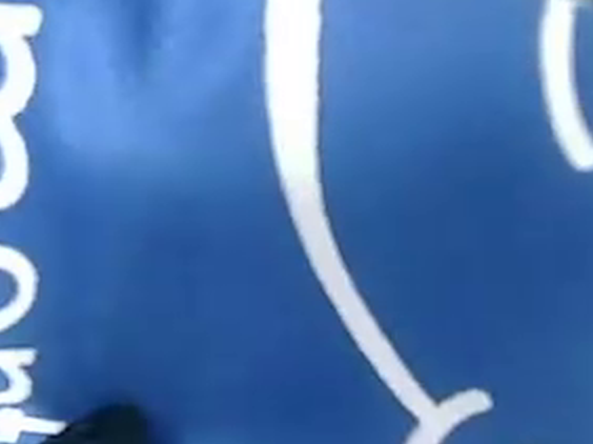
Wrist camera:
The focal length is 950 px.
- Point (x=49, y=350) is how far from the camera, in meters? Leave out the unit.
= 0.122
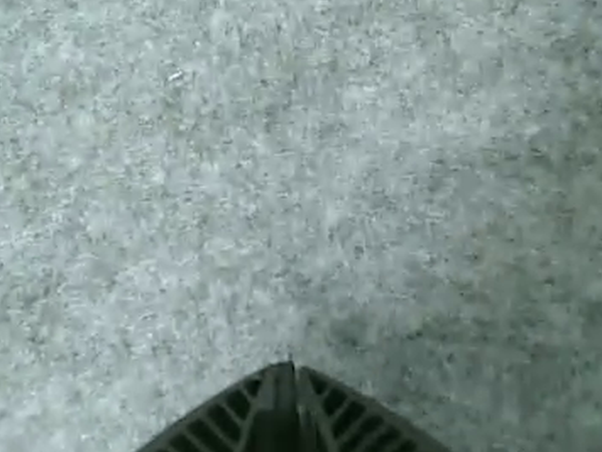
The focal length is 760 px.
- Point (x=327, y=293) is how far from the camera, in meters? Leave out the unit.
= 0.162
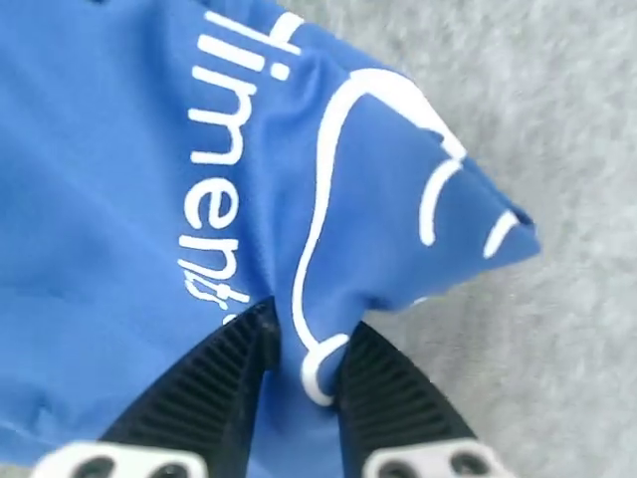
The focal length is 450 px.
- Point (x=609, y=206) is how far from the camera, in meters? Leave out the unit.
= 0.182
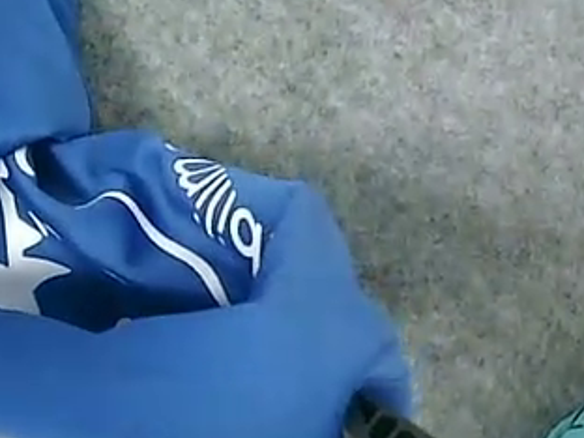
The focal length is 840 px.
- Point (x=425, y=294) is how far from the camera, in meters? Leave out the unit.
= 0.323
